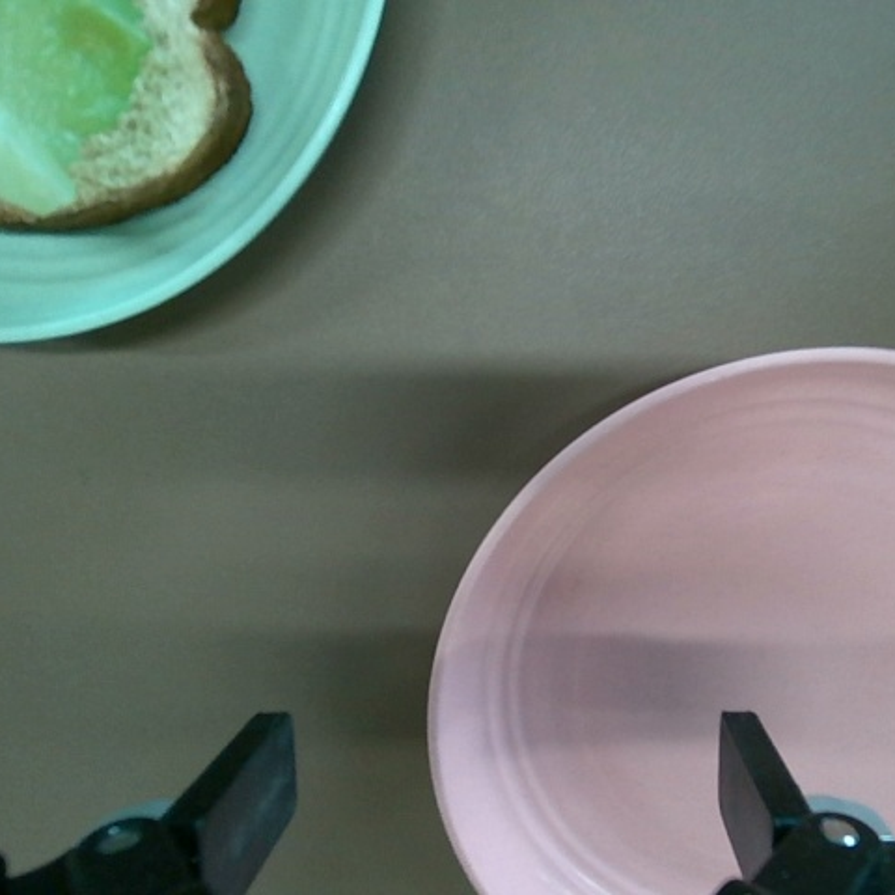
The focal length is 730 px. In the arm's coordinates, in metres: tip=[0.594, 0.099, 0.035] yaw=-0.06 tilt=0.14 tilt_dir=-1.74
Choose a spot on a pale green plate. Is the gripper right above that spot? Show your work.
Pale green plate: pixel (23, 288)
Going straight down, the gripper lands at: (518, 656)
Gap right in the picture ≈ -0.117 m
Gap up in the picture ≈ 0.101 m
Picture right, in the arm's axes = (cos(yaw), sin(yaw)) = (cos(-0.06), sin(-0.06)) = (0.998, -0.060)
Picture up, in the arm's axes = (-sin(yaw), cos(yaw)) = (0.060, 0.998)
Move = gap right × picture right + gap up × picture up = -0.117 × (0.998, -0.060) + 0.101 × (0.060, 0.998) = (-0.111, 0.108) m
New position = tip + move = (0.594, 0.099) + (-0.111, 0.108) = (0.483, 0.207) m
Distance to move = √((-0.111)² + 0.108²) = 0.155 m
Lined up (within 0.02 m)? 0.155 ≥ 0.02, so no
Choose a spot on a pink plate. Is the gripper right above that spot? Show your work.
Pink plate: pixel (869, 549)
Going straight down, the gripper lands at: (518, 656)
Gap right in the picture ≈ 0.097 m
Gap up in the picture ≈ 0.027 m
Picture right, in the arm's axes = (cos(yaw), sin(yaw)) = (cos(-0.06), sin(-0.06)) = (0.998, -0.060)
Picture up, in the arm's axes = (-sin(yaw), cos(yaw)) = (0.060, 0.998)
Move = gap right × picture right + gap up × picture up = 0.097 × (0.998, -0.060) + 0.027 × (0.060, 0.998) = (0.098, 0.021) m
New position = tip + move = (0.594, 0.099) + (0.098, 0.021) = (0.692, 0.120) m
Distance to move = √(0.098² + 0.021²) = 0.100 m
Lined up (within 0.02 m)? 0.100 ≥ 0.02, so no
